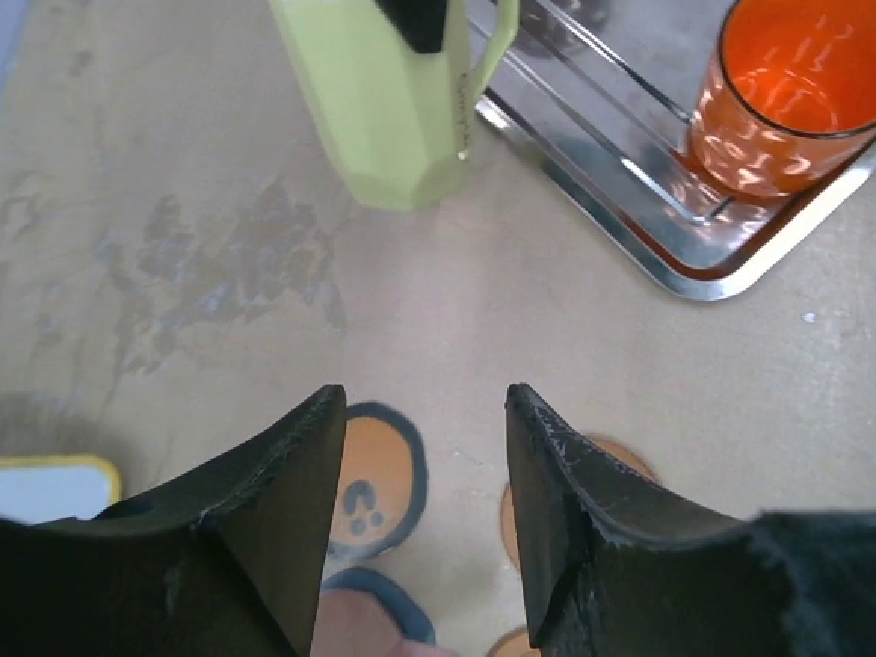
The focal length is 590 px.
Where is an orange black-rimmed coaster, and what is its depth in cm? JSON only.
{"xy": [381, 494], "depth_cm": 34.6}
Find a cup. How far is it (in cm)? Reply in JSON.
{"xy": [820, 56], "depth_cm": 30.7}
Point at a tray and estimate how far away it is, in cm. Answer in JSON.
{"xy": [592, 91], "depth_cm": 37.0}
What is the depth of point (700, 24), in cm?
36.5
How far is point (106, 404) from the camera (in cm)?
39.5
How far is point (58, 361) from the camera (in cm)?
41.0
